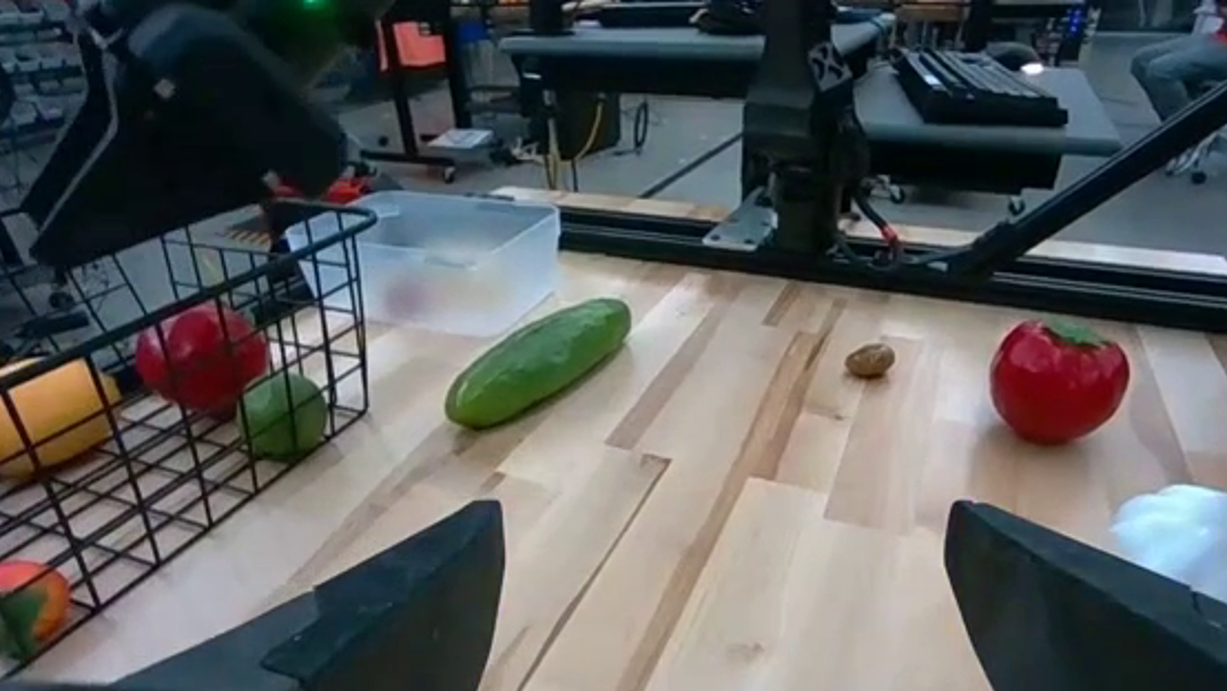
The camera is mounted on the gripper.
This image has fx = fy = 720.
Comparing closeness to the camera, which of these claims is accurate: the green fruit at [557, 346] is nearer or the garlic at [1197, 532] is nearer?
Answer:
The garlic is nearer
First claim: the garlic at [1197, 532] is closer to the camera than the green fruit at [557, 346]. Second claim: the green fruit at [557, 346] is closer to the camera than the garlic at [1197, 532]. Which should be accepted, the first claim or the second claim?
Answer:
The first claim
If the two vertical halves of the frame changed places, would the part of the basket at [98, 477] be found to the left of the centre line?
Answer:
No
Does nudging the green fruit at [557, 346] on its right side, as the camera sees it, move it farther or closer, relative to the garlic at [1197, 532]?
Answer:
Farther
When shrinking the frame from the left edge only, which survives the crop longest, the green fruit at [557, 346] or the garlic at [1197, 532]?
Answer:
The garlic
